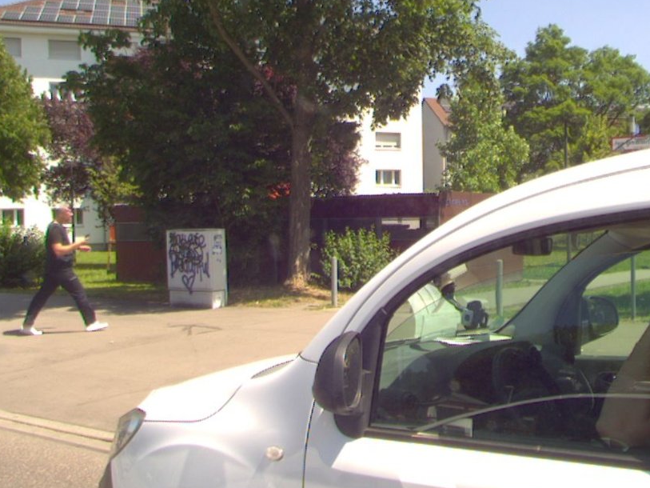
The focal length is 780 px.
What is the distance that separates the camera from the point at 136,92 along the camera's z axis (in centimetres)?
1583

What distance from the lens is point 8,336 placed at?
11286 millimetres

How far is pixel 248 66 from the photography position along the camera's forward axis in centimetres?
1570

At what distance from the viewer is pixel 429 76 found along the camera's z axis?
17285 mm

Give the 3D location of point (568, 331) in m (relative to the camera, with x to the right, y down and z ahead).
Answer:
(1.04, 0.36, 3.26)

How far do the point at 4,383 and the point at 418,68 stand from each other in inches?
409

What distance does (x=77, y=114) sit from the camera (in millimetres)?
38066

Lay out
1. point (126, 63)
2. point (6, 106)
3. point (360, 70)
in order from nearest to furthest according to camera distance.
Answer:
1. point (360, 70)
2. point (126, 63)
3. point (6, 106)

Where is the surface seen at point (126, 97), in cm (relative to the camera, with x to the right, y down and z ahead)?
(-404, -292, 1656)

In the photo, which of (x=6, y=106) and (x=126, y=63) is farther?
(x=6, y=106)

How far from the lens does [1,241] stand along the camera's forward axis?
806 inches

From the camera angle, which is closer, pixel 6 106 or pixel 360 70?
pixel 360 70

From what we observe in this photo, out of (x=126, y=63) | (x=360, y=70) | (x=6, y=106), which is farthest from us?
(x=6, y=106)

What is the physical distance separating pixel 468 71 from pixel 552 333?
15.9 meters

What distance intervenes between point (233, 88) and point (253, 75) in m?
0.56

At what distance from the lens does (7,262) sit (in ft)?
66.8

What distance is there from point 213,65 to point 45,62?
135 ft

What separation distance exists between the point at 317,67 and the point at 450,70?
4.61 meters

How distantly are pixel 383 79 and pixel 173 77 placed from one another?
4777 mm

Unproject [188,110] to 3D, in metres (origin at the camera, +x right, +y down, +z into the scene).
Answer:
(-2.71, -2.61, 16.12)

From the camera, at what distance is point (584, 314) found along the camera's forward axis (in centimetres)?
329

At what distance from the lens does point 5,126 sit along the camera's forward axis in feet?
99.9
